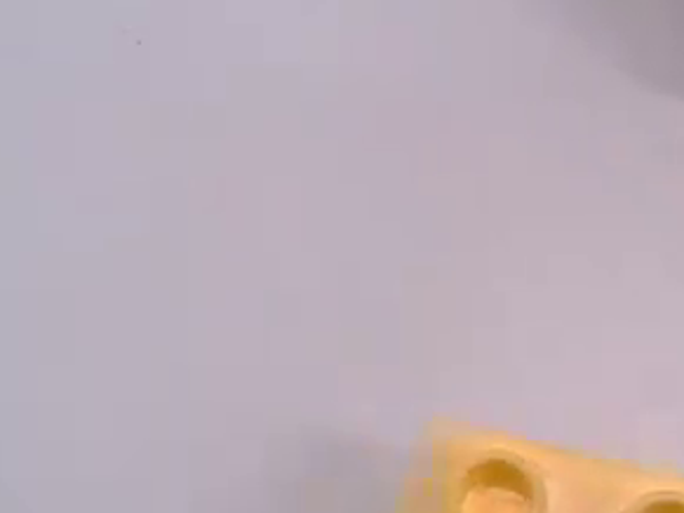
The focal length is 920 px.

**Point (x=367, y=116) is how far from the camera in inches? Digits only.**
5.4

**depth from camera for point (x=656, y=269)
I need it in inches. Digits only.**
4.6

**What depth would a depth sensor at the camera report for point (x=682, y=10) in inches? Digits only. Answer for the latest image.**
5.4

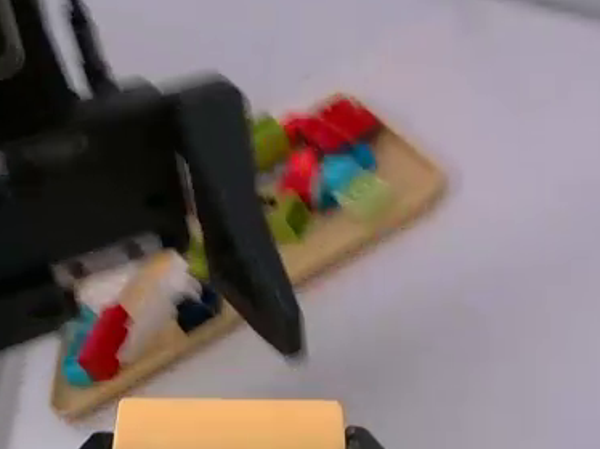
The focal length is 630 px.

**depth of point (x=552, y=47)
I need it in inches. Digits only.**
22.9

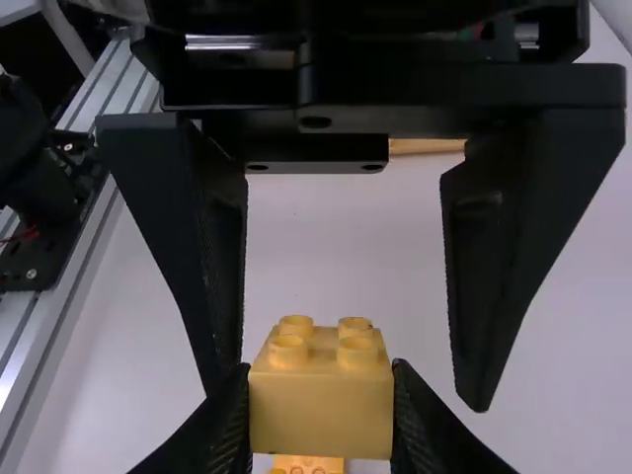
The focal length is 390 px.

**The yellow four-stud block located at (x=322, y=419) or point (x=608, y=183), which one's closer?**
yellow four-stud block located at (x=322, y=419)

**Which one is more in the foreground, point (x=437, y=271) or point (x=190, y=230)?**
point (x=190, y=230)

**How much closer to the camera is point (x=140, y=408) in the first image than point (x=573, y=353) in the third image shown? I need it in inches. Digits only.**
7.6

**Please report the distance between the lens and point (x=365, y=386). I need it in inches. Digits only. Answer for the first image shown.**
4.6

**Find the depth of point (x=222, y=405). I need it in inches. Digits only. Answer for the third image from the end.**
4.7

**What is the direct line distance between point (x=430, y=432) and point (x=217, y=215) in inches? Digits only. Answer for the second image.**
9.2

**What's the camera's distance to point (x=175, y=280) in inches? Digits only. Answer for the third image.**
3.6

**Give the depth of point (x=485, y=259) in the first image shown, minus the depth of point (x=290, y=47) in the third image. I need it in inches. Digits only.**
1.6

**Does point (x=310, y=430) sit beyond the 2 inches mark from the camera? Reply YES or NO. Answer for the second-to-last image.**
YES

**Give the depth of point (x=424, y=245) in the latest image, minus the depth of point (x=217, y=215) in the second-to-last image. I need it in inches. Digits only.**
9.2

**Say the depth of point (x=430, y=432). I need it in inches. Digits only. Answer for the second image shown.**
13.4

